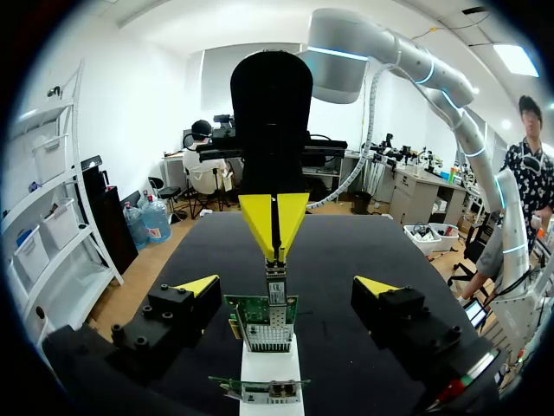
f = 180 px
The range from the camera to pixel (x=244, y=190) is 0.12 m.
Between pixel (x=395, y=191) and pixel (x=377, y=131), the one lying at greater depth is pixel (x=377, y=131).
Measured from the camera, pixel (x=403, y=211) is 1.67 m away.
Of pixel (x=407, y=180) and pixel (x=158, y=172), the more distant from the viewpoint is pixel (x=158, y=172).
The distance between the lens and pixel (x=203, y=100) is 2.41 m.
